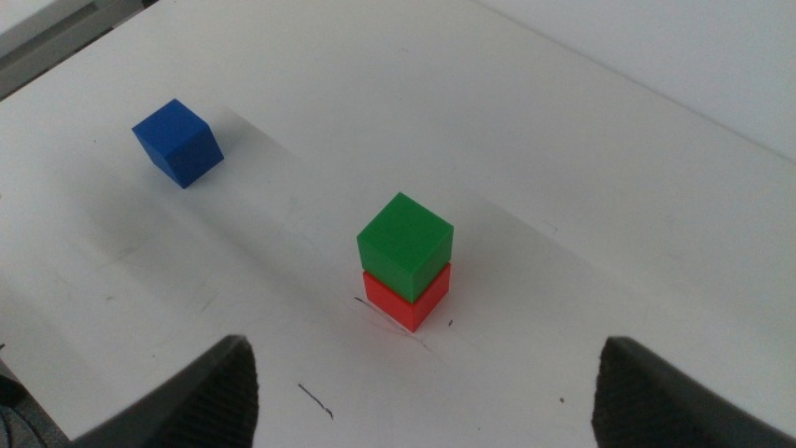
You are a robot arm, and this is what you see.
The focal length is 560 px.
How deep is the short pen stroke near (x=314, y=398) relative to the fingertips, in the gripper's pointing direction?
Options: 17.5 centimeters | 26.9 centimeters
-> 26.9 centimeters
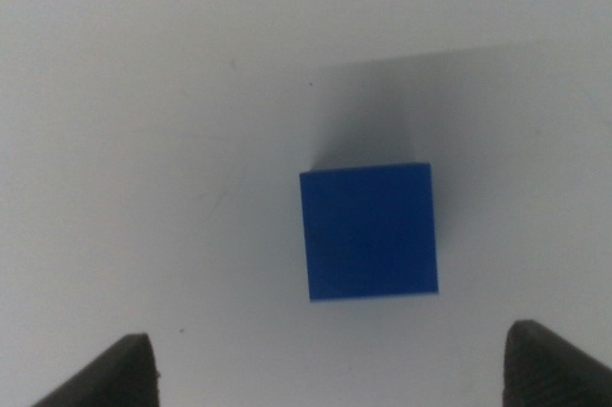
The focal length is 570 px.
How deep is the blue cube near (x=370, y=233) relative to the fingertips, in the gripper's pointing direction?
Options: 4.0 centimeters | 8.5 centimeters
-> 8.5 centimeters
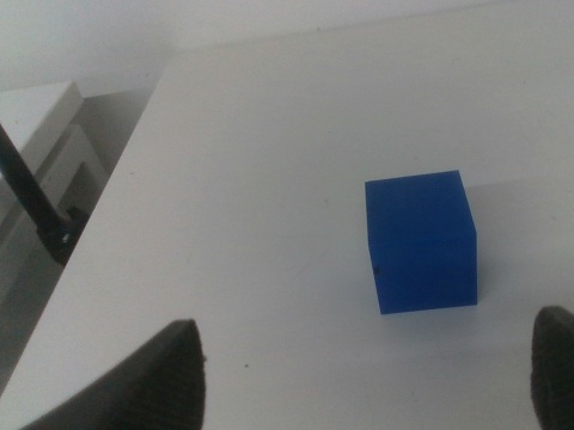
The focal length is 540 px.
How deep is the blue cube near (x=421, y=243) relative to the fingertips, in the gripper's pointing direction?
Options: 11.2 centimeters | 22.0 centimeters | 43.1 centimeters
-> 11.2 centimeters
